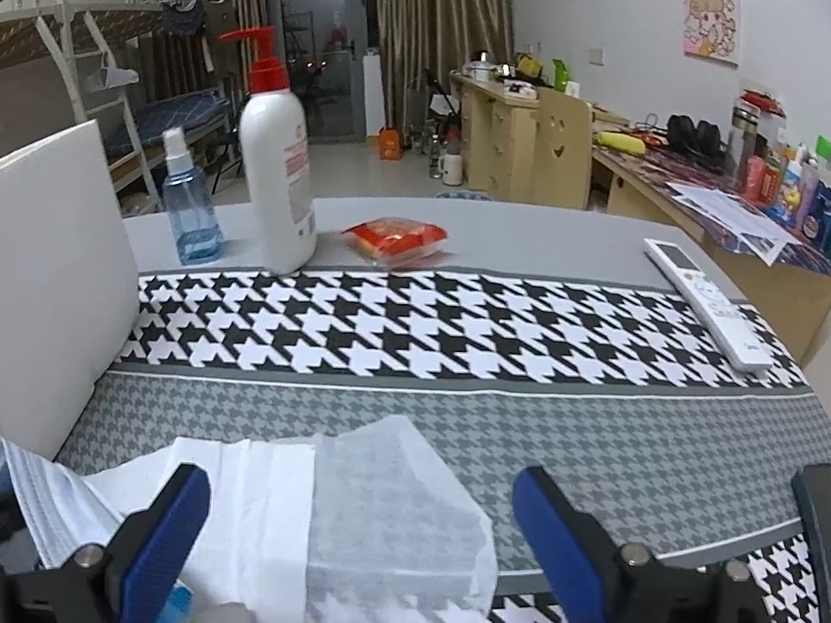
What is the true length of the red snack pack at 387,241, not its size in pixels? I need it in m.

0.076 metres

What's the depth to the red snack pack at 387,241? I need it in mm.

322 millimetres

